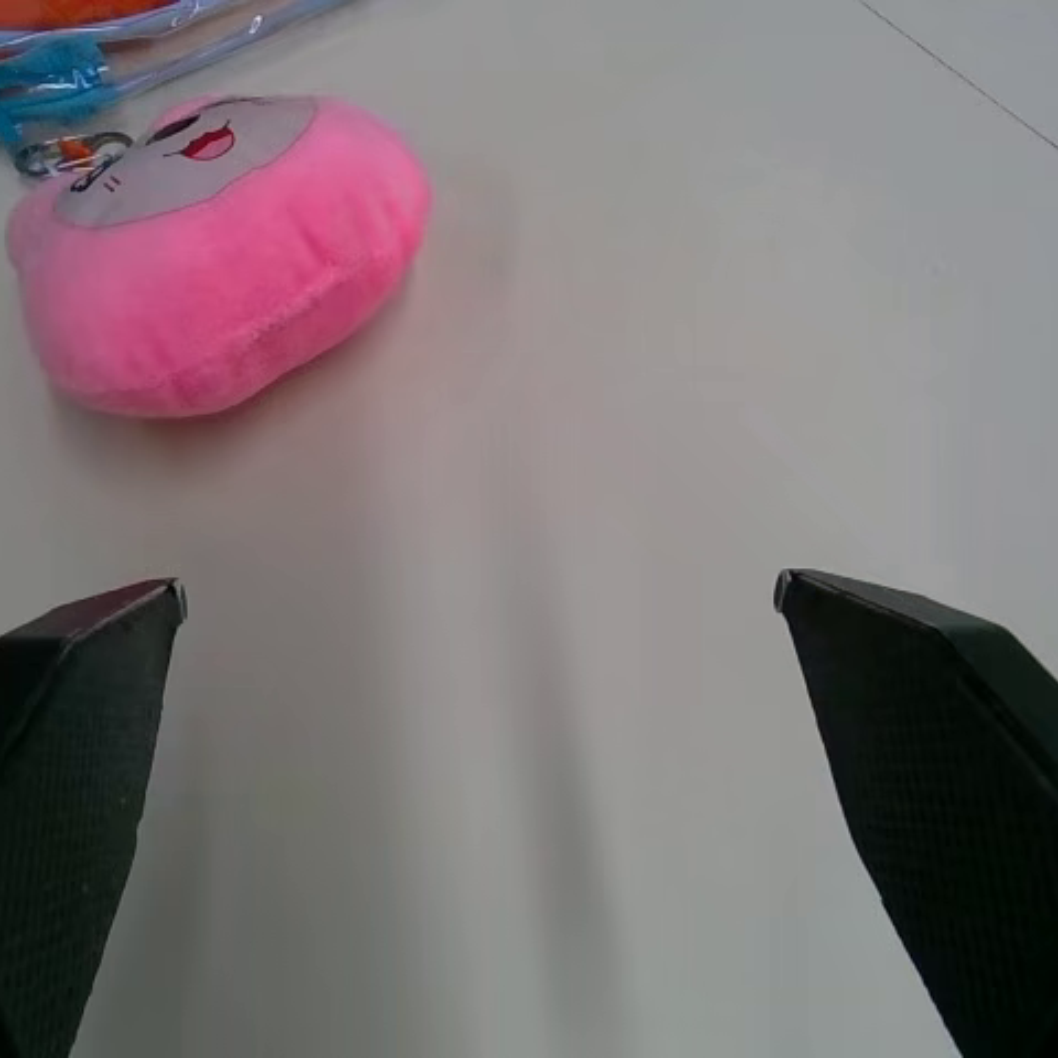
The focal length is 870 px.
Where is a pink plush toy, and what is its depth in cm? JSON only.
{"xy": [201, 265], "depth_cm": 18.2}
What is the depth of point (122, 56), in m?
0.271
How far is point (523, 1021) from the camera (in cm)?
16.2
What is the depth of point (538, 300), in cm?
24.2
